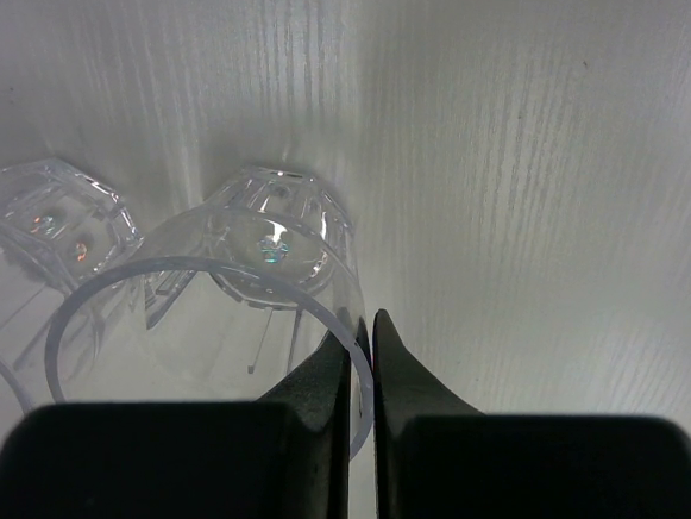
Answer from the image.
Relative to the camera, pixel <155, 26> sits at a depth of 160 mm.
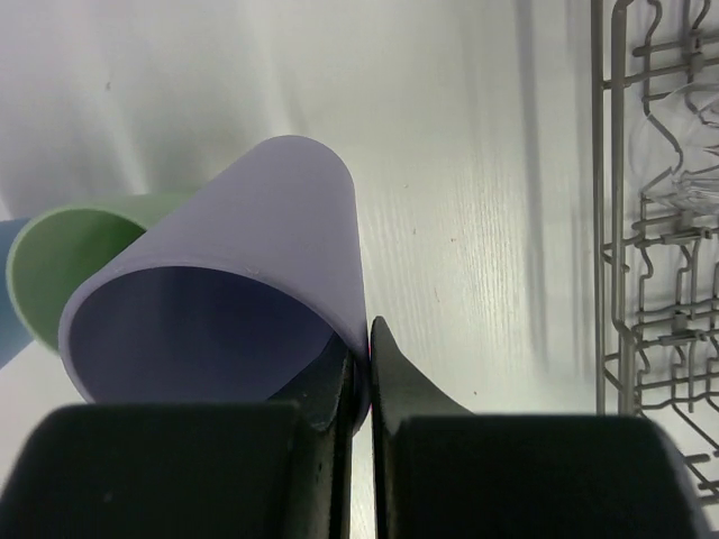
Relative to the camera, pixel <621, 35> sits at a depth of 281 mm.
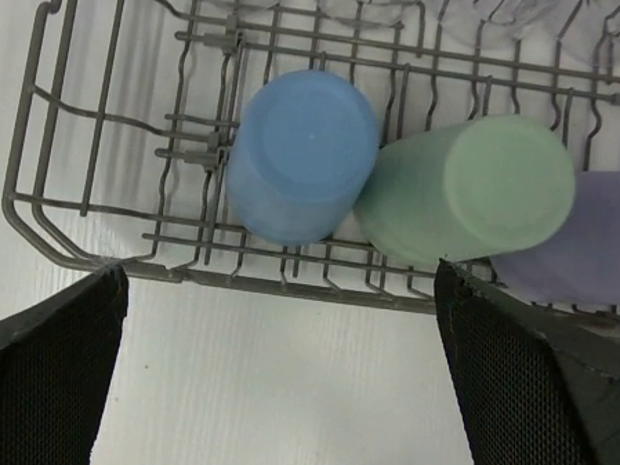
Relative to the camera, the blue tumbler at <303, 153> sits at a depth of 228 mm.
